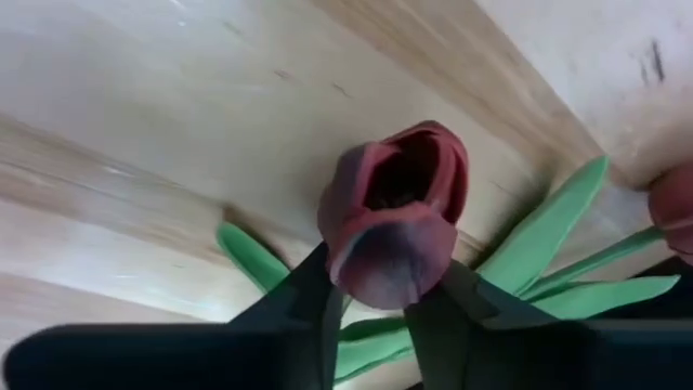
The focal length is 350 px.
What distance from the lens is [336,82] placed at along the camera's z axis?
7.2cm

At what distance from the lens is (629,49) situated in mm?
74

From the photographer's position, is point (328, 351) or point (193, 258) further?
point (193, 258)

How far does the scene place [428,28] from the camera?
67 mm

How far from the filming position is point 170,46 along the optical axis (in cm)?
6.4

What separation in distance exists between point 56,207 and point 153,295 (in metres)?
0.042

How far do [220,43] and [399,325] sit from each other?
110 mm

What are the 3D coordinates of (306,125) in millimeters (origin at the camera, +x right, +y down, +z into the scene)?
(-8, -15, 78)

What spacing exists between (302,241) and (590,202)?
0.088 m

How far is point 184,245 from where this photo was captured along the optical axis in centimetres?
10.0

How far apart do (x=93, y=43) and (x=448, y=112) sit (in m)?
0.071

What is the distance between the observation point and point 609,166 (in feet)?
0.315

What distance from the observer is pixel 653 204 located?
104mm

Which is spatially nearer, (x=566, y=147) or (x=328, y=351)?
(x=328, y=351)

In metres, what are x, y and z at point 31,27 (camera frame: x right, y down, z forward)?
(-0.053, -0.028, 0.059)

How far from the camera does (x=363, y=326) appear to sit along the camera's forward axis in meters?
0.133

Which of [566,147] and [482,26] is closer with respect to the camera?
[482,26]

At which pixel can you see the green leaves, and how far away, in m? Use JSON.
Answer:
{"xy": [541, 233], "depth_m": 0.106}

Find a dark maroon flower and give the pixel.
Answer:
(395, 212)
